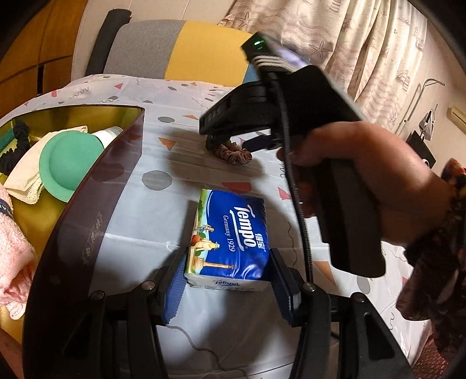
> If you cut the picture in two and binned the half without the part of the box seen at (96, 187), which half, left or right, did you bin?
right
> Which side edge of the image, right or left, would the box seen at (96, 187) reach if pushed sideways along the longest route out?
right
